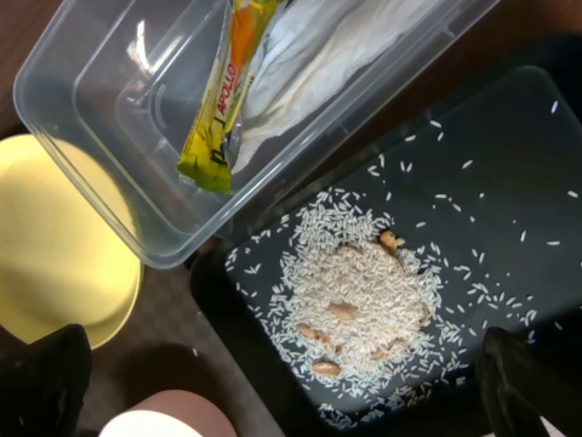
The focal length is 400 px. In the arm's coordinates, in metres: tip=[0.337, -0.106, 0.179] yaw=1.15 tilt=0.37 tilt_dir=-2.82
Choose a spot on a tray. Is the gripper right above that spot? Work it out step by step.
Tray: at (542, 121)
Where the gripper would land: (347, 226)
Error right in the picture ≈ 0.113 m
Error up in the picture ≈ 0.069 m
Picture right, in the arm's axes = (cos(yaw), sin(yaw)) = (cos(1.15), sin(1.15)) = (0.408, 0.913)
Picture up, in the arm's axes = (-sin(yaw), cos(yaw)) = (-0.913, 0.408)
Move = error right * picture right + error up * picture up = 0.113 * (0.408, 0.913) + 0.069 * (-0.913, 0.408) = (-0.017, 0.131) m
Target = tip + move = (0.337, -0.106) + (-0.017, 0.131) = (0.320, 0.025) m
Distance to move = sqrt((-0.017)^2 + 0.131^2) = 0.132 m
Lined up (within 0.02 m)? 0.132 >= 0.02, so no
